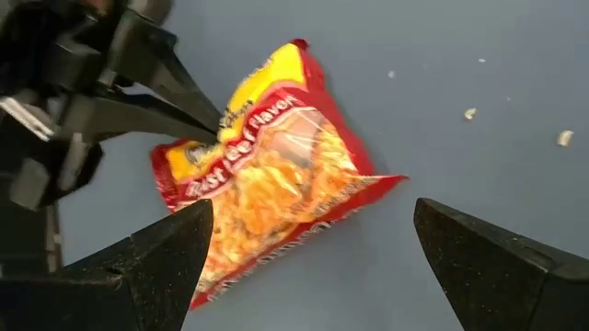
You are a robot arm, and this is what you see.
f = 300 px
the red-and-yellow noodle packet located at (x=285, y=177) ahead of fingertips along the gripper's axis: 4 cm
